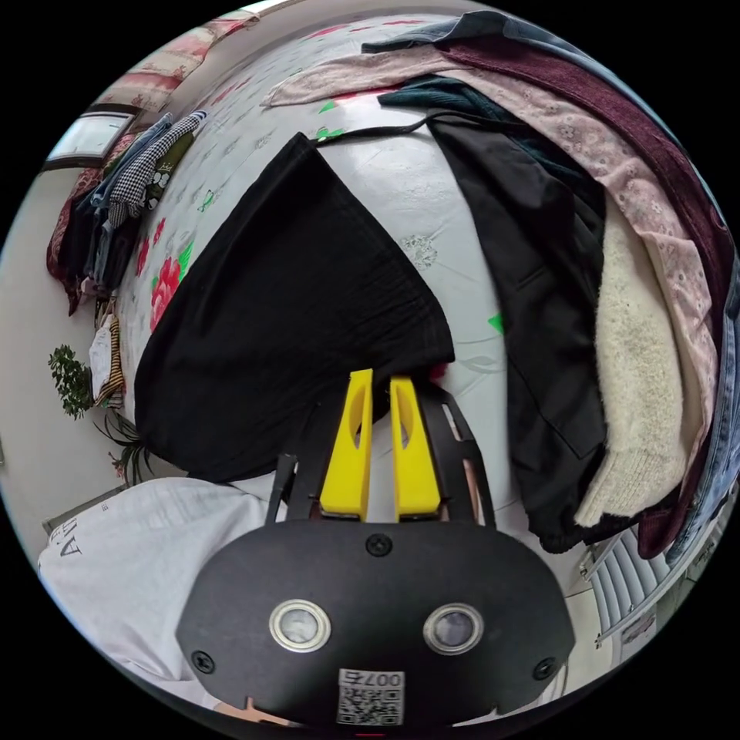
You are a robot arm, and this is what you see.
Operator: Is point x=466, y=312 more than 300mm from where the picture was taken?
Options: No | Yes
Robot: No
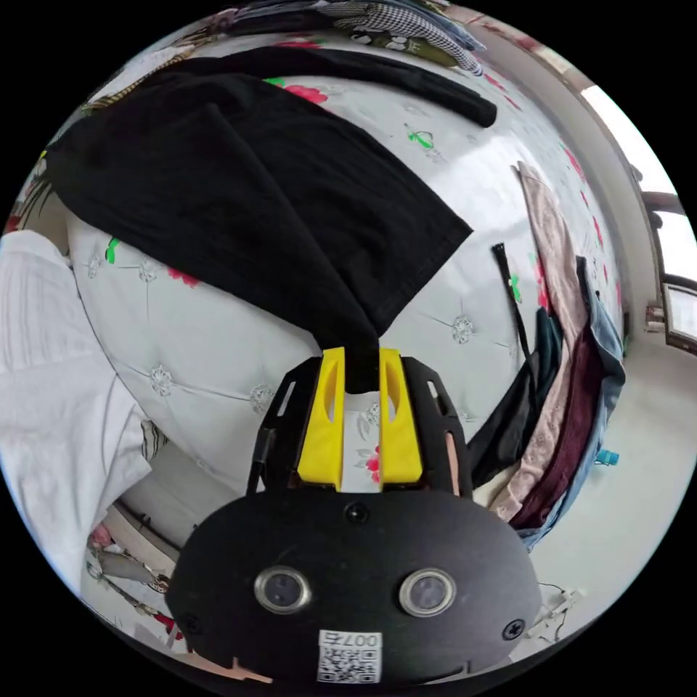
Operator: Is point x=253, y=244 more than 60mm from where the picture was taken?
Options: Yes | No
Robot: Yes
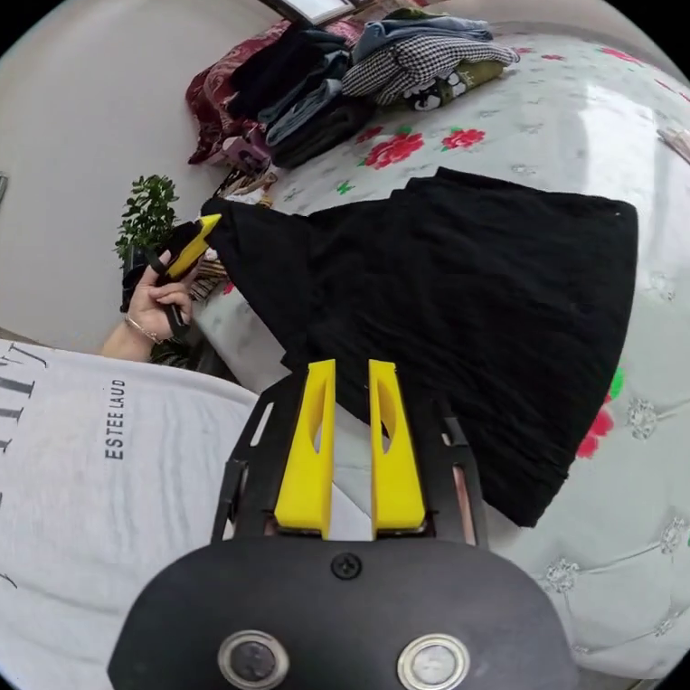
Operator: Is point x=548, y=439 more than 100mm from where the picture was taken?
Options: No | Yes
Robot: Yes
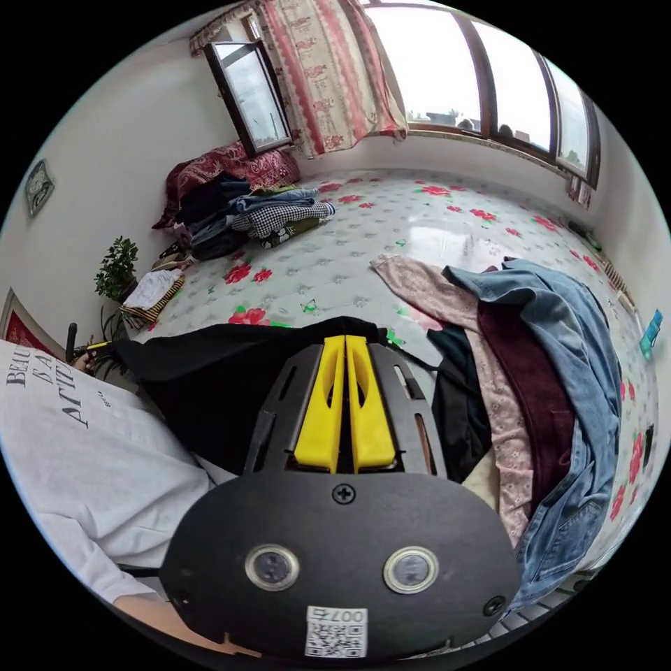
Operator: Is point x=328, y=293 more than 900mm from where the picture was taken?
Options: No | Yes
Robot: No
